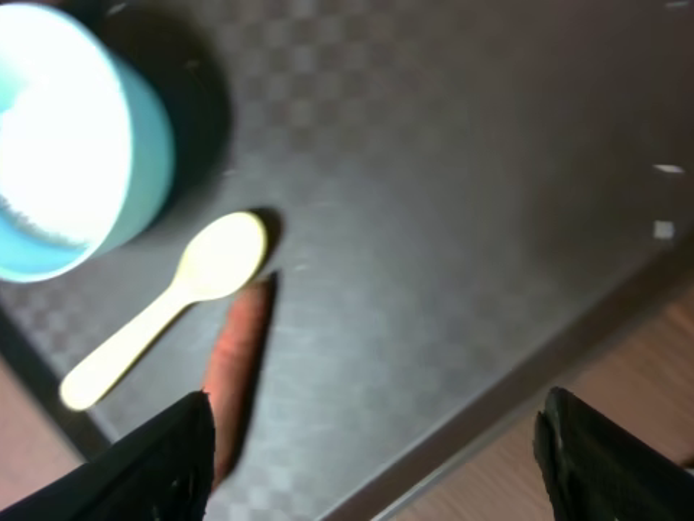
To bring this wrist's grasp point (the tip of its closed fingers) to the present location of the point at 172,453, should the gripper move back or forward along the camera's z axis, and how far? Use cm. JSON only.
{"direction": "back", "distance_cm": 1.9}

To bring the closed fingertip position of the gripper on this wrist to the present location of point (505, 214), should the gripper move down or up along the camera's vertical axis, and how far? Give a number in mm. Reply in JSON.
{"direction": "up", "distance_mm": 55}

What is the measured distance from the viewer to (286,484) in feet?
0.811

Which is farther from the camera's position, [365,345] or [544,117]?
[365,345]

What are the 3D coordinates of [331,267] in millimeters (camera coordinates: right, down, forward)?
(-7, 3, 229)

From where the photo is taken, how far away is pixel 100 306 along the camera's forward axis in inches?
10.51

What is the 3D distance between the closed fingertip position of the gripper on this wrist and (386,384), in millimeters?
136

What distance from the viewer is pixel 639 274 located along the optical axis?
193 mm

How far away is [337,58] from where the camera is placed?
0.218 m

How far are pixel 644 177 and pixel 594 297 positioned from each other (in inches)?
2.13

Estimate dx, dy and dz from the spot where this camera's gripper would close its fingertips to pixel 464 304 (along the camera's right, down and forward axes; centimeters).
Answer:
(5.0, -1.4, 11.9)

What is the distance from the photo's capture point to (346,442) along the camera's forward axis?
0.775ft

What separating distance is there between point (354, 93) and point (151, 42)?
4.38 inches

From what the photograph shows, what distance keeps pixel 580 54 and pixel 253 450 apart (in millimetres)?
245

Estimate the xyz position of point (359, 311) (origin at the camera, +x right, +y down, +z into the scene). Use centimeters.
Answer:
(0.6, 2.5, 22.8)

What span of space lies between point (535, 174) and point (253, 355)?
0.520 ft

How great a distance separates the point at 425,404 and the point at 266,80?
174 millimetres

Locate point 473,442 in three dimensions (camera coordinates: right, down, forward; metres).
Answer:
(0.060, 0.086, 0.219)

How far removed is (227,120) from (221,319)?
0.101 metres

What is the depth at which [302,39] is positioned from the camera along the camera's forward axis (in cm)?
22.1

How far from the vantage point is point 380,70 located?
213 mm

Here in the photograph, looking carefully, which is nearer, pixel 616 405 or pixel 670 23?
pixel 670 23

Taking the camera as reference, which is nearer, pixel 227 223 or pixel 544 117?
pixel 544 117

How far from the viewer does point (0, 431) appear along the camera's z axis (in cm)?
29.5

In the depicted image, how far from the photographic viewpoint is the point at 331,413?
9.32 inches

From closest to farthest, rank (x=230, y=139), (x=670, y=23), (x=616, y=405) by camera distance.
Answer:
1. (x=670, y=23)
2. (x=616, y=405)
3. (x=230, y=139)

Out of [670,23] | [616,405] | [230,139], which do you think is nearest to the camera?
[670,23]
